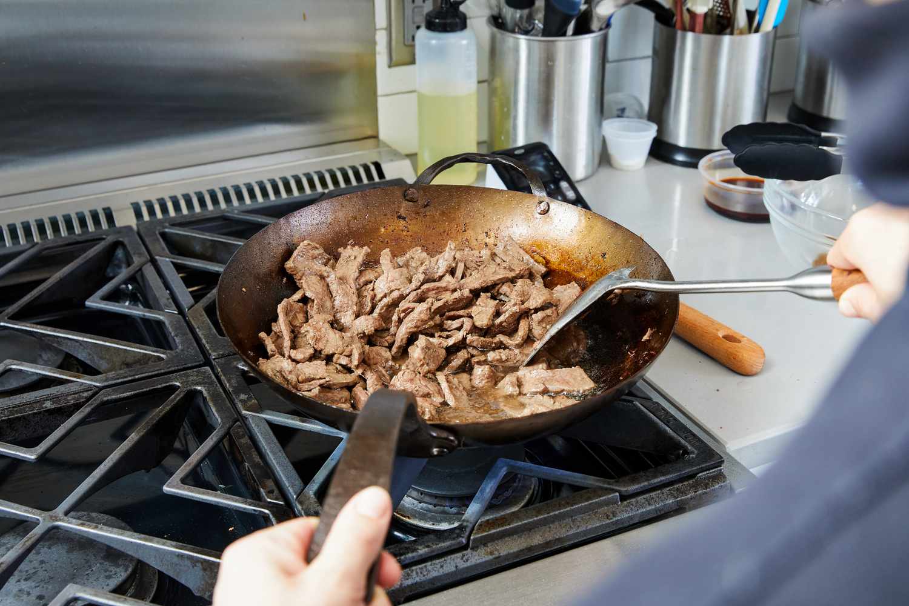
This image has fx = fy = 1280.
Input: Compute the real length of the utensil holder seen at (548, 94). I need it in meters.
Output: About 0.188 m
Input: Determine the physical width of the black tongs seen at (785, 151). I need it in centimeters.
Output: About 4.7 cm
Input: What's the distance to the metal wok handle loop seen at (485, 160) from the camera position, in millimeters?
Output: About 1076 mm
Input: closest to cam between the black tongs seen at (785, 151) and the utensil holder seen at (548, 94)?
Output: The black tongs
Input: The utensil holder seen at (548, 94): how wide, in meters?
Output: About 0.131 m
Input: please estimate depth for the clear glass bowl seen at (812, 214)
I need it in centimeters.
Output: About 112.8 cm
